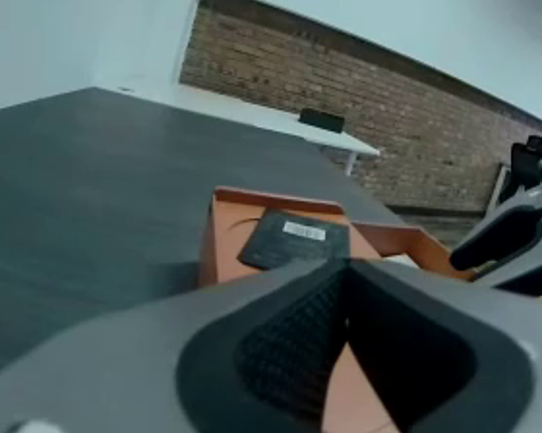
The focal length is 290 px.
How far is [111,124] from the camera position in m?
0.60

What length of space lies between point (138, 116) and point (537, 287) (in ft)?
2.70

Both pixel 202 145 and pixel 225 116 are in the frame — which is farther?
pixel 225 116

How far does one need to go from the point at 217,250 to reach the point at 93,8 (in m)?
0.89

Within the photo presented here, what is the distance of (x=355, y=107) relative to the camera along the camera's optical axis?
1957 mm

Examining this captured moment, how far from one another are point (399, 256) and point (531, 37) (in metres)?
3.22

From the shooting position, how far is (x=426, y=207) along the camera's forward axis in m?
2.55

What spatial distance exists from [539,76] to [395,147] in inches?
76.05

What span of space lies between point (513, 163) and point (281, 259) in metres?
2.66

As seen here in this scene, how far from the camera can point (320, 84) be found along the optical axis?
183.6 cm

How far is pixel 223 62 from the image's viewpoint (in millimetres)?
1679

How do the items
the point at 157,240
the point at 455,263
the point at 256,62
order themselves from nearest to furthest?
the point at 455,263
the point at 157,240
the point at 256,62

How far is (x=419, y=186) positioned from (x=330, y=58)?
141.8 cm

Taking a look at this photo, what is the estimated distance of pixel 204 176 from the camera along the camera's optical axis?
0.50 meters

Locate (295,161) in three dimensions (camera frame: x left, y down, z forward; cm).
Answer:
(-5.8, -13.6, 72.9)

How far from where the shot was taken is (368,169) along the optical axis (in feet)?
7.29

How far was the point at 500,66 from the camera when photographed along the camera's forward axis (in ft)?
6.10

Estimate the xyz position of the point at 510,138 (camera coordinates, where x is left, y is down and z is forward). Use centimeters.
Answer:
(-253.5, -68.8, 239.8)

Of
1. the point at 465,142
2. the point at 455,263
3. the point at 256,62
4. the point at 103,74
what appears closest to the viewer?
the point at 455,263

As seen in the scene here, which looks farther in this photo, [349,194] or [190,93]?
[190,93]

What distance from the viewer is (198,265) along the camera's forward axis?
29.9cm

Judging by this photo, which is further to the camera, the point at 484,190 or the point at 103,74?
the point at 484,190

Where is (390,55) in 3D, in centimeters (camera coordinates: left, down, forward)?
(-85.8, -117.0, 179.6)
